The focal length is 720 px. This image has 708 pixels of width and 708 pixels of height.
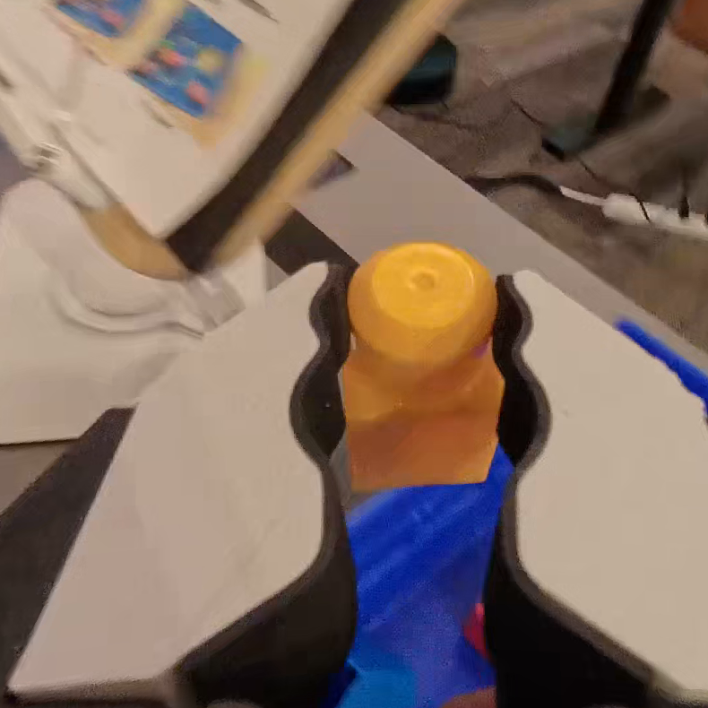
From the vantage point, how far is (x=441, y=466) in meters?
0.155

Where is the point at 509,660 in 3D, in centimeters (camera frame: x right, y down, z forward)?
(1.7, 3.2, 7.6)

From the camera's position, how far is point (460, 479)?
0.160 meters

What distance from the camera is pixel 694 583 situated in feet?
0.225

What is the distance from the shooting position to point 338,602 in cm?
7.6

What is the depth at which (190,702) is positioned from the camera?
0.064 meters

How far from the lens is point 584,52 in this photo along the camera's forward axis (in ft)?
7.653

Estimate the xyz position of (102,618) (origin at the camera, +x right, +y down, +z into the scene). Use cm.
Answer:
(-2.3, 2.4, 7.0)

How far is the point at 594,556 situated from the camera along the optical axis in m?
0.072

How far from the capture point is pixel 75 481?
85 mm

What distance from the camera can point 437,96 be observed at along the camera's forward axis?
6.630ft
